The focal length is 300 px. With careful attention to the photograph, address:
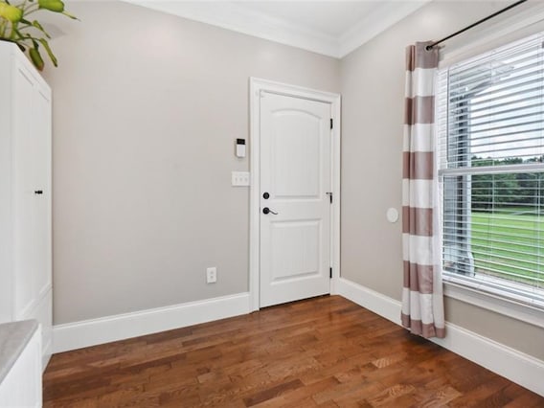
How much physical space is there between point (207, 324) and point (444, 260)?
1.92 metres

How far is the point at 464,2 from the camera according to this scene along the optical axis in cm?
190

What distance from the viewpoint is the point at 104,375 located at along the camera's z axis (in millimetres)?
1803

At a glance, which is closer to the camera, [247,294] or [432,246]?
[432,246]

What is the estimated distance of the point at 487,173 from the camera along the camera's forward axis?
72.0 inches

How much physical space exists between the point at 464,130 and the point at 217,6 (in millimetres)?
2137

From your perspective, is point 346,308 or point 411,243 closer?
point 411,243

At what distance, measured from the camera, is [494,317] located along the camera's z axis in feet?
5.80

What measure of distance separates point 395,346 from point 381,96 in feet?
6.64

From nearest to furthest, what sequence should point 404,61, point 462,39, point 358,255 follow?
point 462,39, point 404,61, point 358,255

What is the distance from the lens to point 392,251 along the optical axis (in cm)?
249

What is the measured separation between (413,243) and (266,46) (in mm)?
2131

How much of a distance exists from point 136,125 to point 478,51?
2405 mm

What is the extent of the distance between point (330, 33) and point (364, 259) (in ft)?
7.27

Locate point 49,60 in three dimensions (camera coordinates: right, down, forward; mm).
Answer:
(-1503, -969, 2074)

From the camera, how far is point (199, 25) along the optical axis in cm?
246

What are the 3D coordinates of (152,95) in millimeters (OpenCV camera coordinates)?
(-911, -835, 2318)

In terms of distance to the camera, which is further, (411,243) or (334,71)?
(334,71)

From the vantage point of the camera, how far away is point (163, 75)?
2.35 meters

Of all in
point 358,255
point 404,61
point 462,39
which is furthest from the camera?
point 358,255

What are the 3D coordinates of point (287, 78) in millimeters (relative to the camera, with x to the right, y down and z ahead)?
(156, -1203, 2826)

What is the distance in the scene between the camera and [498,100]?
69.7 inches

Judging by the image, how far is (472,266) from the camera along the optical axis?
1939mm
